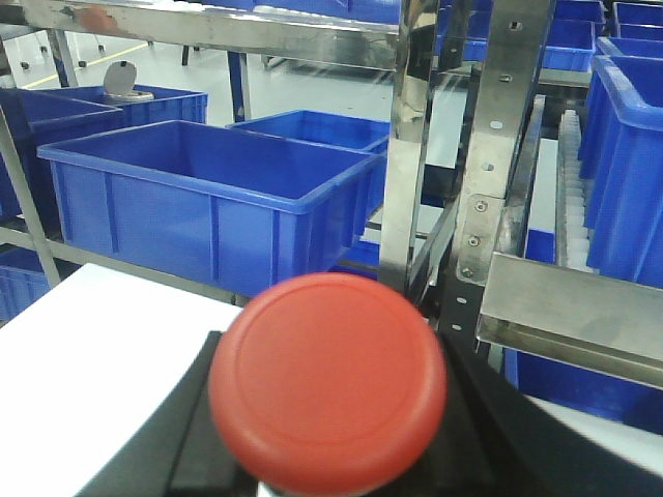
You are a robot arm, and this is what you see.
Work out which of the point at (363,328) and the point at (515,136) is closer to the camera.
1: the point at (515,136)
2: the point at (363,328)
2
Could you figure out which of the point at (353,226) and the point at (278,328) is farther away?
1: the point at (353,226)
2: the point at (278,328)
1
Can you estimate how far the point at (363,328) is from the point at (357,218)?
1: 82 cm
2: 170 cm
1
